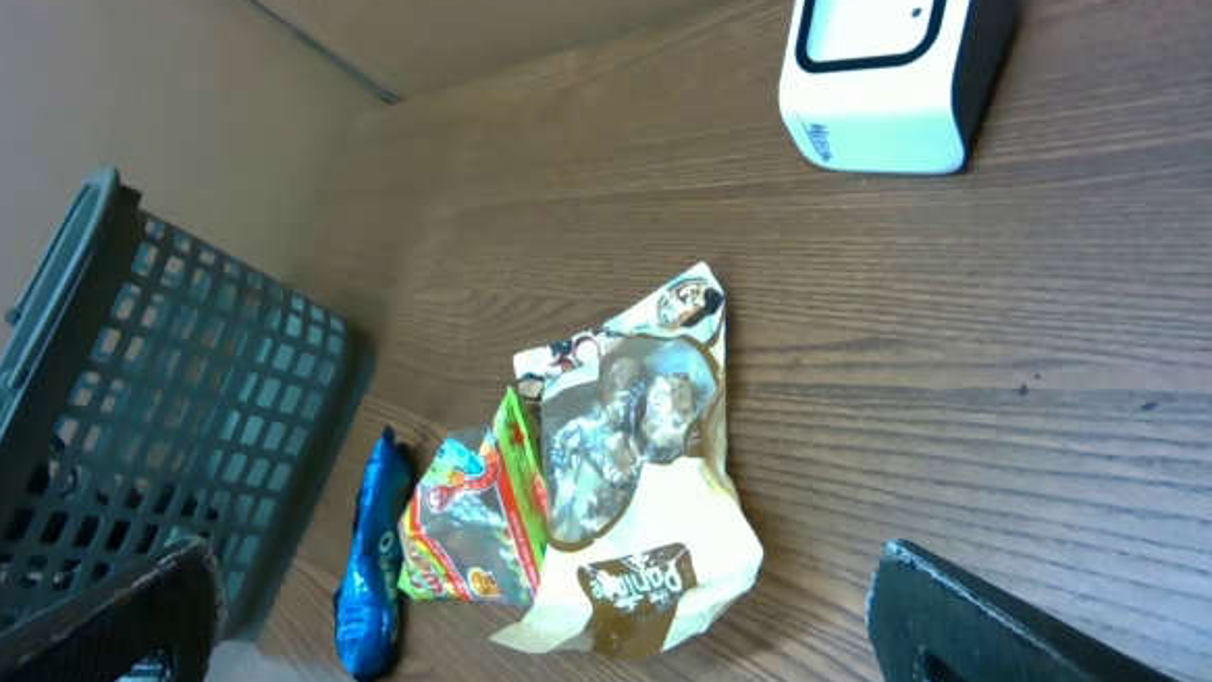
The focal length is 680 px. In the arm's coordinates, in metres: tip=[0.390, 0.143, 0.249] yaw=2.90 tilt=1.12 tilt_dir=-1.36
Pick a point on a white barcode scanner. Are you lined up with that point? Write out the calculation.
White barcode scanner: pixel (901, 17)
Where the gripper would land, going straight down: (983, 662)
Gap right in the picture ≈ 0.056 m, after correcting for the viewing angle (in raw pixels, the point is left of the landing spot)
Gap up in the picture ≈ 0.267 m
Picture right, in the arm's axes = (cos(yaw), sin(yaw)) = (cos(2.90), sin(2.90)) = (-0.971, 0.239)
Picture up, in the arm's axes = (-sin(yaw), cos(yaw)) = (-0.239, -0.971)
Move = gap right × picture right + gap up × picture up = 0.056 × (-0.971, 0.239) + 0.267 × (-0.239, -0.971) = (-0.118, -0.246) m
Target = tip + move = (0.390, 0.143) + (-0.118, -0.246) = (0.272, -0.103) m
Length of the move = √((-0.118)² + (-0.246)²) = 0.273 m
Lined up (within 0.02 m)? 0.273 ≥ 0.02, so no
